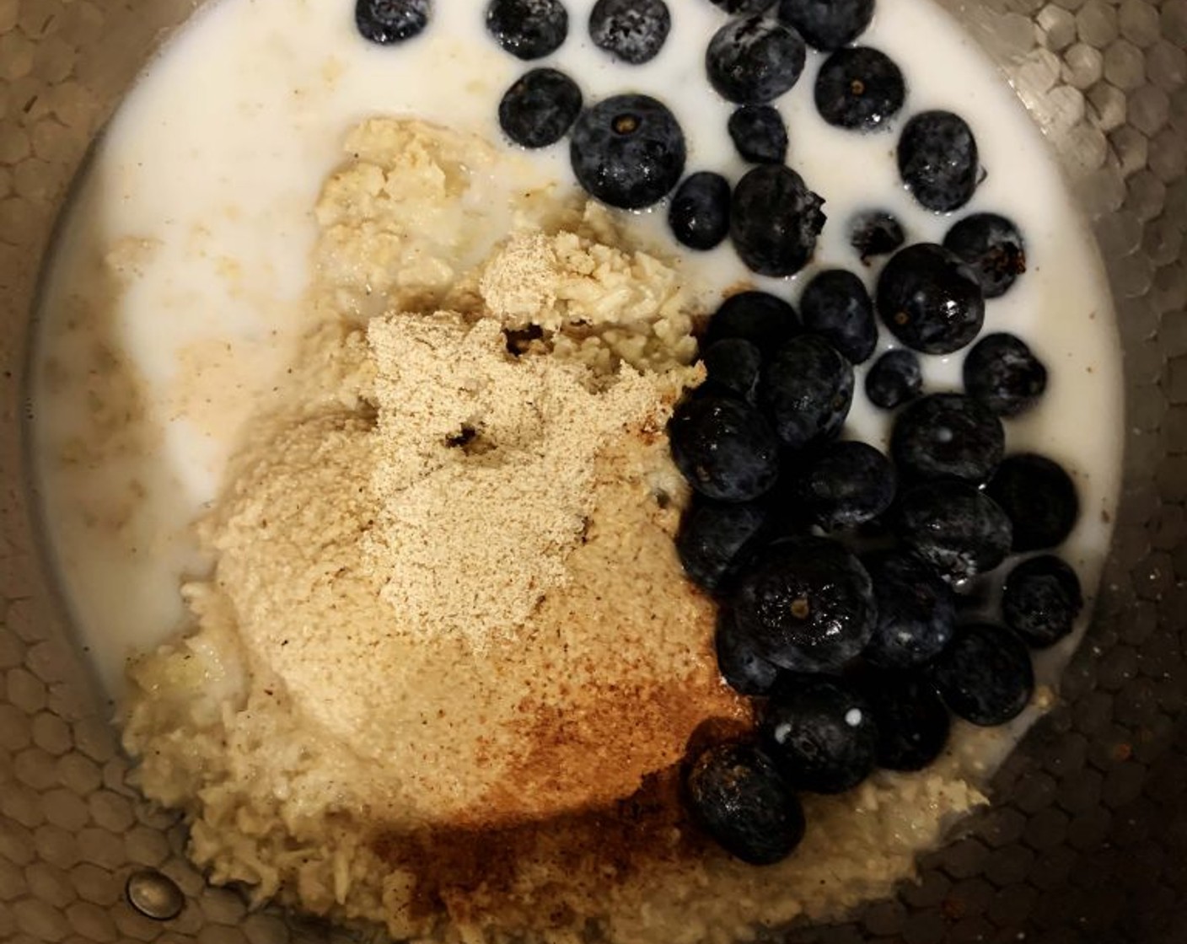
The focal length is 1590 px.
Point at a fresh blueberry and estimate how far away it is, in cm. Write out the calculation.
Position in the image: (806, 604)
Edge pixels: (738, 581), (872, 630)
Apparent size = √((872 - 738)² + (630 - 581)²) = 143 px
Real size ≈ 1.7 cm
Distance = focal length × real size / apparent size = 1590 × 1.7 / 143 = 18.9 cm
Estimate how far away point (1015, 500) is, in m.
0.214
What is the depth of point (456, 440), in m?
0.206
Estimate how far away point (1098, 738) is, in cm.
21.6
